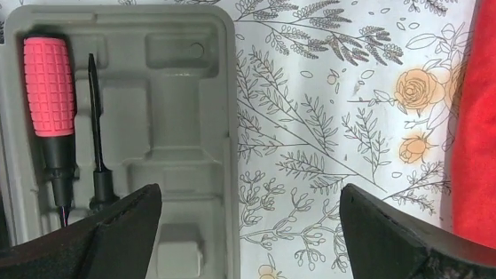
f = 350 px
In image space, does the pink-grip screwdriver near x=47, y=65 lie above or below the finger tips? above
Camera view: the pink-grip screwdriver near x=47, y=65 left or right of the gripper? left
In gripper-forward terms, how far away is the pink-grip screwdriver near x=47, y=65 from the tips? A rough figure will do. about 0.07m
